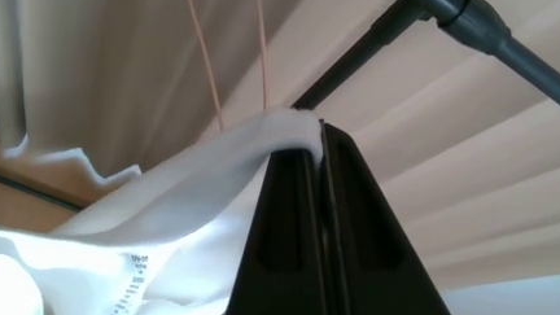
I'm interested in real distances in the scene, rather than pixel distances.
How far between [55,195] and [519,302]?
1.297 meters

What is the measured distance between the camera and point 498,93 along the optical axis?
24.68 inches

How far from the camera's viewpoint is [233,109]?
876 mm

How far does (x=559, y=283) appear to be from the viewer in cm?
103.2

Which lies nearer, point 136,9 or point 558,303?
point 136,9

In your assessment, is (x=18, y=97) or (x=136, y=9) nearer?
(x=136, y=9)

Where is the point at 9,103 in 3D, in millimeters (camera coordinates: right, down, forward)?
(-670, -135, 1020)

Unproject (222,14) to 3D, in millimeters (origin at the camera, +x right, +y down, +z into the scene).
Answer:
(-90, -221, 644)

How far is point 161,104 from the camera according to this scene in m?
0.932

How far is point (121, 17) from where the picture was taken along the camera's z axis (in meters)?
0.709

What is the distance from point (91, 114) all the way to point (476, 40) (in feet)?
3.188

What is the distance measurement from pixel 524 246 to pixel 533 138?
450mm

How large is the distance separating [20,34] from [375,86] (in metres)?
0.694

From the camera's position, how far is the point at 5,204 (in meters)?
1.107

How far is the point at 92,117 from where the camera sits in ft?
3.460

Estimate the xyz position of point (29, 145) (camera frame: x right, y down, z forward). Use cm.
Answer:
(-70.8, -3.3, 116.4)

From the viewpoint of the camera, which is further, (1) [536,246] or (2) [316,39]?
(1) [536,246]

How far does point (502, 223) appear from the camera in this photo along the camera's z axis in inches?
37.41

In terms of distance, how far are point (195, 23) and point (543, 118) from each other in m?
0.570

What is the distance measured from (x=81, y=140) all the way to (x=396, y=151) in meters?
0.884

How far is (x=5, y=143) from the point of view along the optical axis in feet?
3.725
